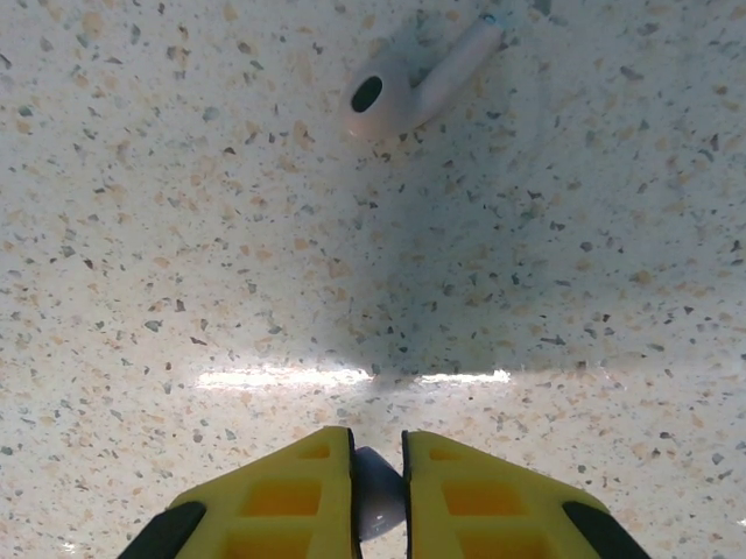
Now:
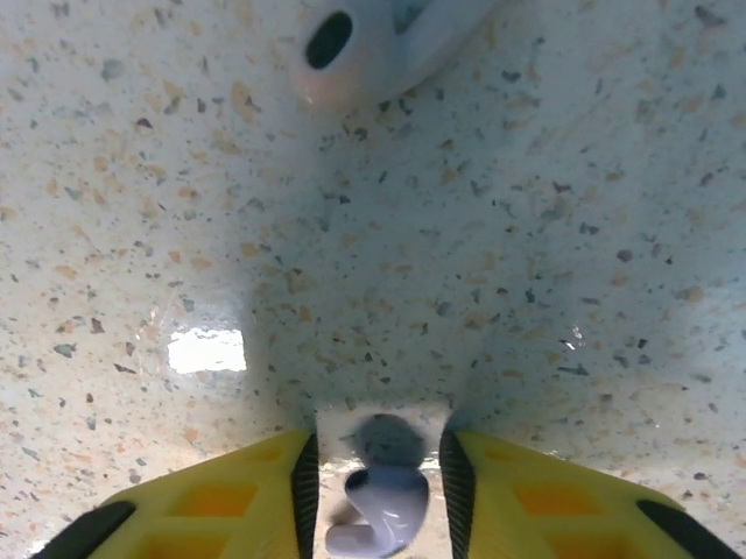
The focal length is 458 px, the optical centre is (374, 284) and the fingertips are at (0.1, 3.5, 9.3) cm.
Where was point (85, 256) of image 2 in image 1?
[177, 250]
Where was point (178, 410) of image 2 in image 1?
[238, 376]
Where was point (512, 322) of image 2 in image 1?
[502, 300]
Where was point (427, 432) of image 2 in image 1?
[437, 395]
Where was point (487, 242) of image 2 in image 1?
[481, 237]
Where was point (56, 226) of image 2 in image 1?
[158, 227]
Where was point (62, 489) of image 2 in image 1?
[137, 447]
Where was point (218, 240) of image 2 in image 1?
[278, 236]
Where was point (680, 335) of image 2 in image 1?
[635, 311]
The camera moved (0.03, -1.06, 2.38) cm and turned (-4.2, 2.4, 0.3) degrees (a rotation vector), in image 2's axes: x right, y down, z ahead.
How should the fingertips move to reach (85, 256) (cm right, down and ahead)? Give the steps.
Same point in image 1: (177, 250)
Lens distortion: small
Corrected for the turn = (177, 250) rotated by (4.2, -2.4, -0.3) degrees = (152, 216)
Parallax in x = 152 - 85 = 67 px
Pixels from centre = 152 - 374 = -222 px
Depth = (focal length * move right - pixels from centre * move ahead) / parallax = (458 * 0.03 - (-222) * 2.38) / 67 = (13.74 - (-528.36)) / 67 = 542.1 / 67 = 8.1 cm
Right of the camera = (x - centre x) * depth / focal length = (85 - 374) * 8.1 / 458 = -5.1 cm
Down from the camera = (y - centre y) * depth / focal length = (256 - 284) * 8.1 / 458 = -0.5 cm
From the fingertips = (right, down, depth) - fingertips = (-5.1, -0.5, 8.1) - (0.1, 3.5, 9.3) = (-5.2, -4.0, -1.2) cm
If I closed now, would that point be between the fingertips? no
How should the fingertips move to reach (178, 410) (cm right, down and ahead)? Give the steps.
Same point in image 1: (238, 376)
Lens distortion: small
Corrected for the turn = (238, 376) rotated by (4.2, -2.4, -0.3) degrees = (219, 343)
Parallax in y = 343 - 410 = -67 px
Pixels from centre = 343 - 284 = 59 px
Depth = (focal length * move down - pixels from centre * move ahead) / parallax = (458 * (-1.06) - 59 * 2.38) / (-67) = (-485.48 - 140.42) / (-67) = -625.9 / (-67) = 9.3 cm
Right of the camera = (x - centre x) * depth / focal length = (178 - 374) * 9.3 / 458 = -4.0 cm
Down from the camera = (y - centre y) * depth / focal length = (410 - 284) * 9.3 / 458 = 2.6 cm
From the fingertips = (right, down, depth) - fingertips = (-4.0, 2.6, 9.3) - (0.1, 3.5, 9.3) = (-4.1, -0.9, 0.0) cm
If I closed now, would that point be between the fingertips? maybe
